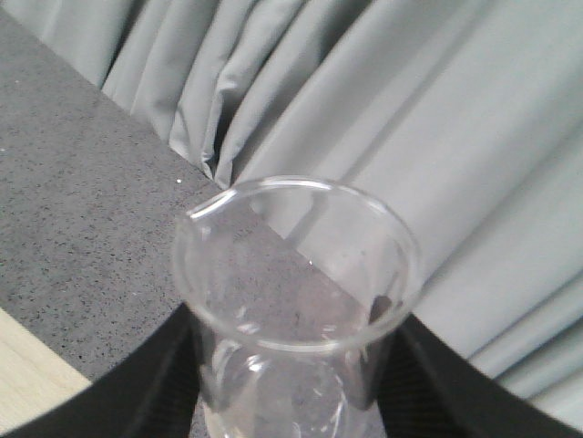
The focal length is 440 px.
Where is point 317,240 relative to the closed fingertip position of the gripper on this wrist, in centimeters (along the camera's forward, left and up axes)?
(1.4, -0.6, 2.3)

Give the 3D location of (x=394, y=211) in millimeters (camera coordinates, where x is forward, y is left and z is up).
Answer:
(573, -128, -2)

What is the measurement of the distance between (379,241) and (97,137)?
50.8 centimetres

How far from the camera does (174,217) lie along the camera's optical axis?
531 millimetres

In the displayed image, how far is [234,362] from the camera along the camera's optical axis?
0.107 meters

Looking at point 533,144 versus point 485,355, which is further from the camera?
point 485,355

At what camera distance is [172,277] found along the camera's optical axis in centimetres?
46.3

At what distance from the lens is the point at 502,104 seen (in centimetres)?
49.1

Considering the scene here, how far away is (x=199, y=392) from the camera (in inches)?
4.15

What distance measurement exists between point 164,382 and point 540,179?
0.534 meters

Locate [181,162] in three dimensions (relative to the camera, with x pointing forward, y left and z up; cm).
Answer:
(61.7, 15.7, 6.4)

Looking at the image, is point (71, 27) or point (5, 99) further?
point (71, 27)

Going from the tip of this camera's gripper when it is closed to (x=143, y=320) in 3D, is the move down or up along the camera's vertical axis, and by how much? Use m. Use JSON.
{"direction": "down", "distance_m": 0.069}

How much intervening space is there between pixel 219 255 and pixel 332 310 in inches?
1.57

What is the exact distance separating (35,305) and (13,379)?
7.6cm

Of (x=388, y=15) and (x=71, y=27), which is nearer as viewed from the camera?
(x=388, y=15)

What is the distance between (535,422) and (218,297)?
0.273 ft

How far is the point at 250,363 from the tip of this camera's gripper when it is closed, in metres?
0.015

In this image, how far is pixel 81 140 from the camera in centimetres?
53.4

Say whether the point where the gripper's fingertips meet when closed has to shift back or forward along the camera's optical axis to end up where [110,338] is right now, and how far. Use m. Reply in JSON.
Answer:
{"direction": "forward", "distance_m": 0.261}

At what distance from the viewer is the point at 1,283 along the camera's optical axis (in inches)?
14.14

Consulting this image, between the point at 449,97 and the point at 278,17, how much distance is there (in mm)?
216

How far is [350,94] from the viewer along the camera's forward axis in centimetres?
53.1

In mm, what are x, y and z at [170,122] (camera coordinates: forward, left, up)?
(629, 175, 122)

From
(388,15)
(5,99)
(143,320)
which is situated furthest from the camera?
(5,99)

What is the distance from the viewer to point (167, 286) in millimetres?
451

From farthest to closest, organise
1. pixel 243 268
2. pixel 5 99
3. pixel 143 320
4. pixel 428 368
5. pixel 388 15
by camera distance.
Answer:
pixel 5 99
pixel 388 15
pixel 143 320
pixel 243 268
pixel 428 368
